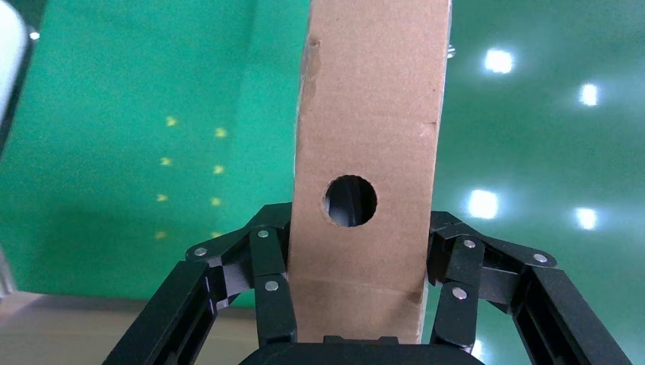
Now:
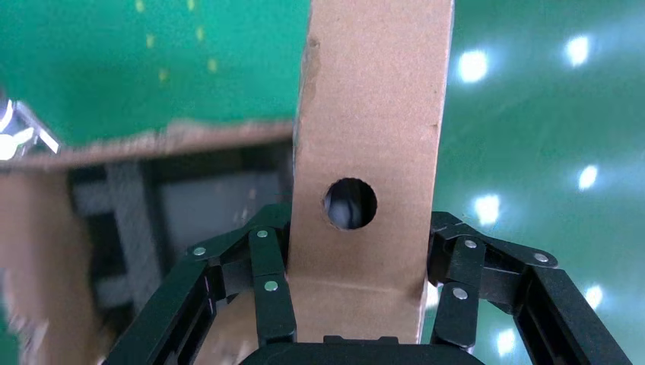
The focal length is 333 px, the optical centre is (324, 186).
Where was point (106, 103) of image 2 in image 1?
[81, 254]
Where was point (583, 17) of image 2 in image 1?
[593, 265]
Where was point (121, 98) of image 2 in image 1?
[99, 253]
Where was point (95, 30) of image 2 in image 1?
[102, 181]
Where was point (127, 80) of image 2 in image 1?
[113, 236]
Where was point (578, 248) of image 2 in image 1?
out of view
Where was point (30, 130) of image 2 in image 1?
out of view
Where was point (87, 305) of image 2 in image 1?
out of view
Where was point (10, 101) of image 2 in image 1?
out of view
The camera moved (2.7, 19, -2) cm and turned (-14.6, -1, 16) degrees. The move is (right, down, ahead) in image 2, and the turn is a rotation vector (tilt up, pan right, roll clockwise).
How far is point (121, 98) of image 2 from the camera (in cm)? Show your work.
Match in image 1: (99, 253)
Lens distortion: small
Without the rotation = (99, 253) rotated by (14.6, 1, -16) degrees = (130, 223)
Disparity in y = 223 − 98 = 125 px
Pixels from centre = 223 − 186 = 37 px
Depth = (focal length × move down − pixels from centre × move ahead) / disparity = (333 × 19 − 37 × (-2)) / 125 = (6327 − (-74)) / 125 = 6401 / 125 = 51.2 cm
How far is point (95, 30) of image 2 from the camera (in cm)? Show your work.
Match in image 1: (102, 181)
Lens distortion: small
Without the rotation = (102, 181) rotated by (14.6, 1, -16) degrees = (103, 158)
Disparity in y = 158 − 30 = 128 px
Pixels from centre = 158 − 186 = -28 px
Depth = (focal length × move down − pixels from centre × move ahead) / disparity = (333 × 19 − (-28) × (-2)) / 128 = (6327 − 56) / 128 = 6271 / 128 = 49.0 cm
